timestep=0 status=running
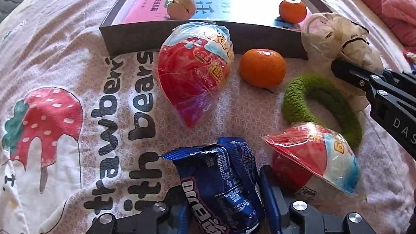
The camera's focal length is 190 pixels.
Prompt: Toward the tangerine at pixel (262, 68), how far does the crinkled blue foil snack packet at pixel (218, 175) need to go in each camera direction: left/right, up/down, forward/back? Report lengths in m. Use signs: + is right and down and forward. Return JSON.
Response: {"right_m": 0.030, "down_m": -0.067, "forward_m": 0.055}

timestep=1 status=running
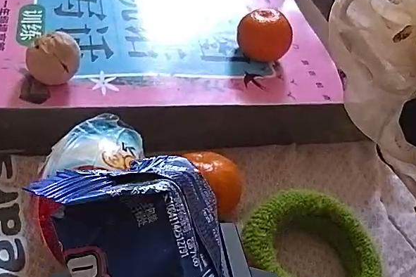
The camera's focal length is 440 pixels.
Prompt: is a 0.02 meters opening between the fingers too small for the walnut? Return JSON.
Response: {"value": true}

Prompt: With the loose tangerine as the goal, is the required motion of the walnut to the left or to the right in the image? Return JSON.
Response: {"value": "right"}

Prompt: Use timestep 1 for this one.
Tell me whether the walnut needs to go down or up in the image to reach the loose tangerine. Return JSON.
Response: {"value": "down"}

